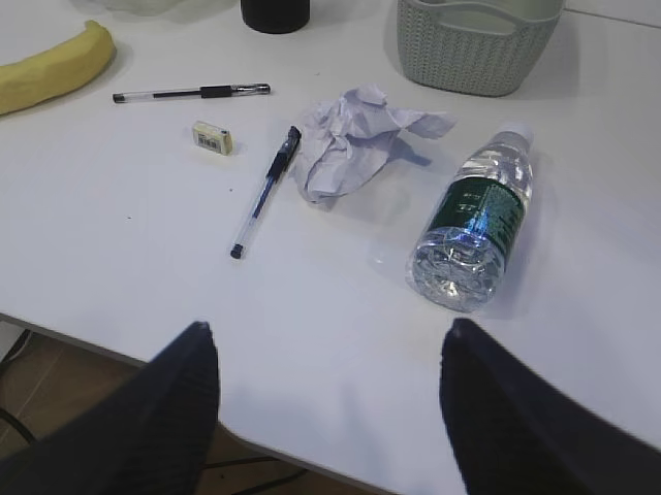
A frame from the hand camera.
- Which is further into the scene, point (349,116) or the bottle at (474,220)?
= point (349,116)
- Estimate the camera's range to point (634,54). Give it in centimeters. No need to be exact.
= 58
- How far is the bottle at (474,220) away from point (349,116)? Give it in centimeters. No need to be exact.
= 13
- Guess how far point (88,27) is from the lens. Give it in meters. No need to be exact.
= 0.52
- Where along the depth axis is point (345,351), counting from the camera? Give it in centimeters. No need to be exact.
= 35
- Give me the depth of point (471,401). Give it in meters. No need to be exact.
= 0.10
